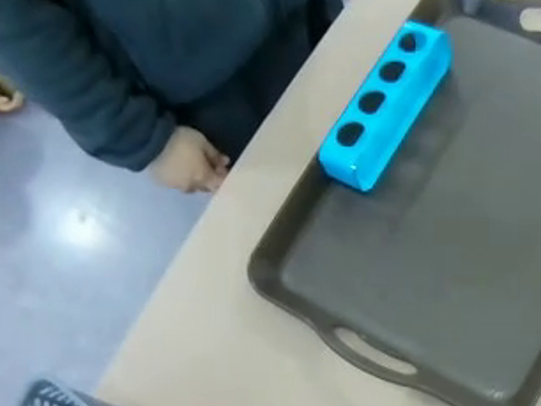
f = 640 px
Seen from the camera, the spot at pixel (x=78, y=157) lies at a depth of 2017 mm.
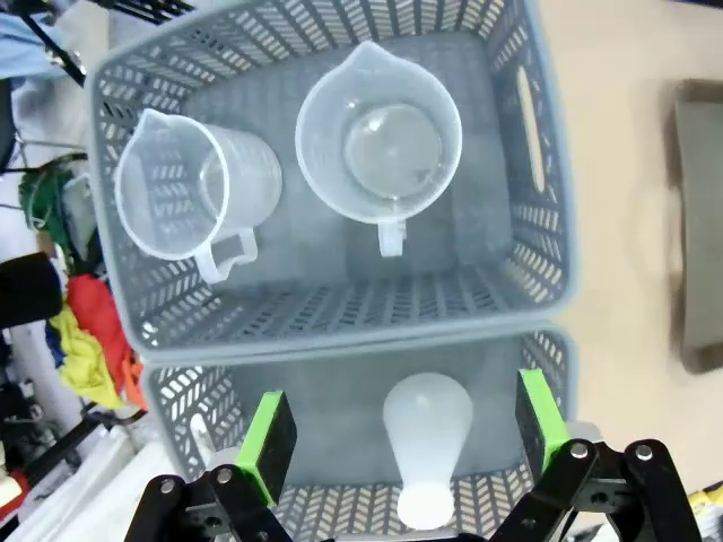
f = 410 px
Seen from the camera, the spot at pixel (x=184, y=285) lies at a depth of 335 mm.
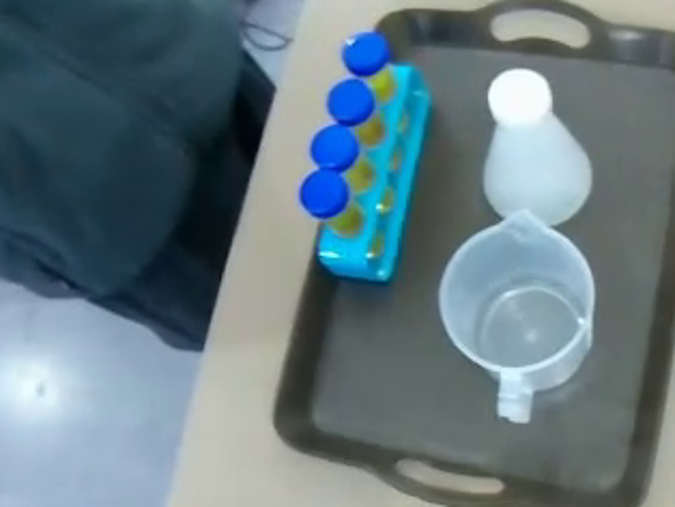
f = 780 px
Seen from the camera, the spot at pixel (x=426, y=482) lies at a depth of 564 mm.
